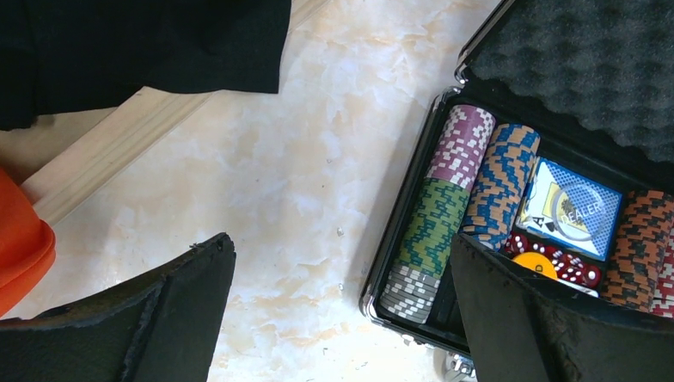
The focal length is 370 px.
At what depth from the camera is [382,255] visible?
0.964 feet

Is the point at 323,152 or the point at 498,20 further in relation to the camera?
the point at 323,152

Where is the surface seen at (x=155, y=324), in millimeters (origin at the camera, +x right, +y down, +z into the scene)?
(-42, 31, 86)

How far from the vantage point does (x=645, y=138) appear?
1.013 feet

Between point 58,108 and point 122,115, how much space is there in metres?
0.084

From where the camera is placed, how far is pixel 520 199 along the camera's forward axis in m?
0.304

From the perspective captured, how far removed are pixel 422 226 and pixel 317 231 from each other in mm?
89

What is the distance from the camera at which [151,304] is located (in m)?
0.085

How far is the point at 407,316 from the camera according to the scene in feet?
0.901

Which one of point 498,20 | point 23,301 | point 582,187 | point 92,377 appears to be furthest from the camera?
point 582,187

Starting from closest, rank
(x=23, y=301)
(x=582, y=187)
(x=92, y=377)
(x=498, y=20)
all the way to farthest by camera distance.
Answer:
(x=92, y=377) → (x=498, y=20) → (x=23, y=301) → (x=582, y=187)

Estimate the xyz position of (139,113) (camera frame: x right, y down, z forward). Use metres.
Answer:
(-0.138, -0.054, 0.260)

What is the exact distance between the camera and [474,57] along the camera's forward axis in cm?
29.0

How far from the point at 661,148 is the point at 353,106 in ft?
0.878

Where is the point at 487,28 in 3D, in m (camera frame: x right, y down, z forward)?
(0.109, -0.117, 0.267)

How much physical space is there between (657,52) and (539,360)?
0.268m

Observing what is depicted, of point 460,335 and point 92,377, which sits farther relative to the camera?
point 460,335

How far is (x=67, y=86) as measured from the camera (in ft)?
0.972

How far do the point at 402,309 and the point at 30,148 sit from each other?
12.42 inches

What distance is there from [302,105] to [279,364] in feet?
0.723

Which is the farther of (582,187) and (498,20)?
(582,187)

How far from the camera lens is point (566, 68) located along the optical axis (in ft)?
0.912

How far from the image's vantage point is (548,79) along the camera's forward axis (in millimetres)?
292
